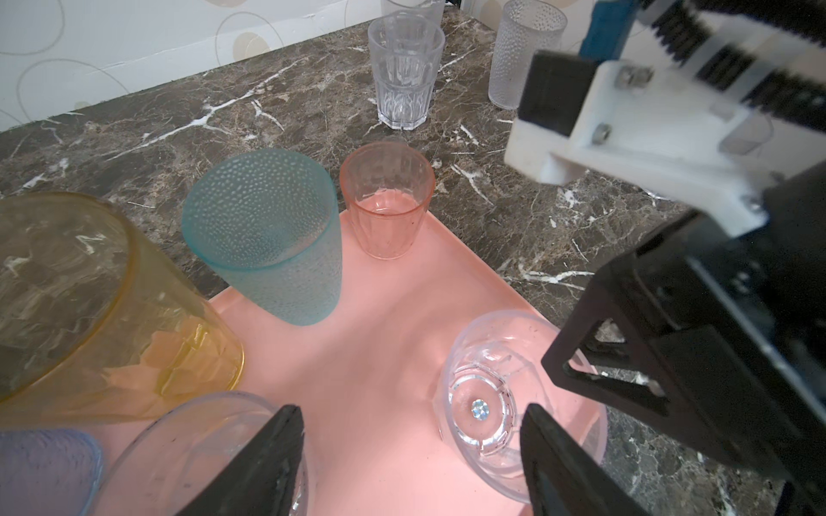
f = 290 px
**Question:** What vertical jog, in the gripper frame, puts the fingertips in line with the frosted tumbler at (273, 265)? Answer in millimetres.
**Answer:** Up 22mm

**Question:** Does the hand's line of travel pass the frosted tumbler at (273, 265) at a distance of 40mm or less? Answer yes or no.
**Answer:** No

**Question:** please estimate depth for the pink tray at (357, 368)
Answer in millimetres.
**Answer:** Approx. 230mm

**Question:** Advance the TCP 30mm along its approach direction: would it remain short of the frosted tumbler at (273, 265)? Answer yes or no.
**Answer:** Yes

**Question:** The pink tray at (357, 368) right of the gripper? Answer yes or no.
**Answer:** No

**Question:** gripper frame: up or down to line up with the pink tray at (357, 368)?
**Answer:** Down

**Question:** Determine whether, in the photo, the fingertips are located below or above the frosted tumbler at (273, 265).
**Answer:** Below

